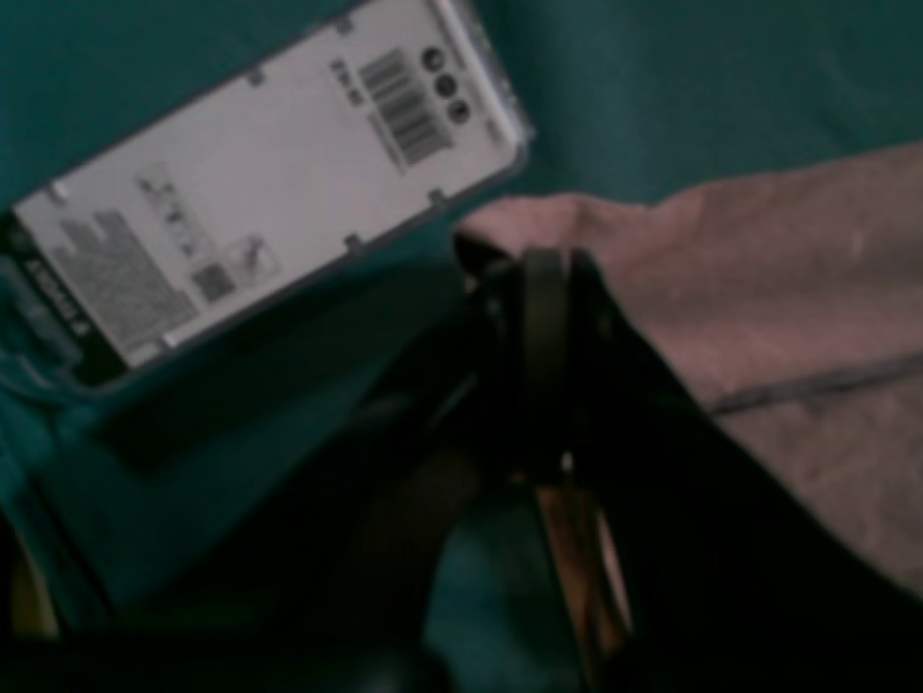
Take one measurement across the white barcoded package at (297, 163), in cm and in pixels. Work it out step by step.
True size: about 12.9 cm
Endpoints: (23, 315), (494, 55)
Size in the image = sqrt((494 - 23)^2 + (315 - 55)^2) = 538 px
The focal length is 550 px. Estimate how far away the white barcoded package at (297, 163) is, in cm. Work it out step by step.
Depth = focal length * true size / size in the image = 550 * 12.9 / 538 = 13.2 cm
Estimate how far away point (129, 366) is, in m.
0.13
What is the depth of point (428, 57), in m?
0.12
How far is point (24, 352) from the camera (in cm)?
13.5
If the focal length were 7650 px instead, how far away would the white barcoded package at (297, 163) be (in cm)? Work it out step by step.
Depth = focal length * true size / size in the image = 7650 * 12.9 / 538 = 183.4 cm
